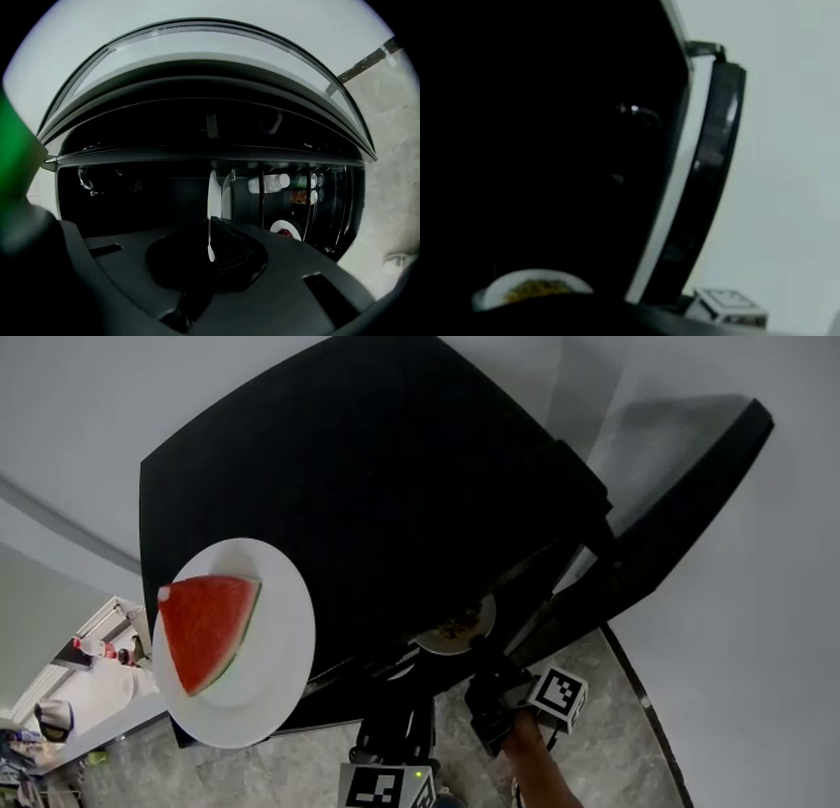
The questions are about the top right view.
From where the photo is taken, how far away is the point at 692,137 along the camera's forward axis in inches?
10.13

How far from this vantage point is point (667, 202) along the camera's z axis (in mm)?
257

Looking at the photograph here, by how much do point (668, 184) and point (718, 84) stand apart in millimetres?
140

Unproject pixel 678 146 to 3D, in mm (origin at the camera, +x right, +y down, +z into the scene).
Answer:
(61, -27, 255)

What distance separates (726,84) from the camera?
0.803 feet

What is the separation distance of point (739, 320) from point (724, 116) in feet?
0.712

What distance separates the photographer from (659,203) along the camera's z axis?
0.825ft

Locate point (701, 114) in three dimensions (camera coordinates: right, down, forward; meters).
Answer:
(0.090, -0.066, 0.255)

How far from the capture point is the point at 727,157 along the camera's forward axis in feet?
0.790

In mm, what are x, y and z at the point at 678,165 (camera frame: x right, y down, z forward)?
(62, -3, 259)

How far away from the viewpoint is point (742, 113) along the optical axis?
0.249 m

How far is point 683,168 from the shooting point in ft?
0.844

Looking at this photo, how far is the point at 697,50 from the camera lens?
0.246m

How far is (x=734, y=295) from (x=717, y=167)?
0.145 metres

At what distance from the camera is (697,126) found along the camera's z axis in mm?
256
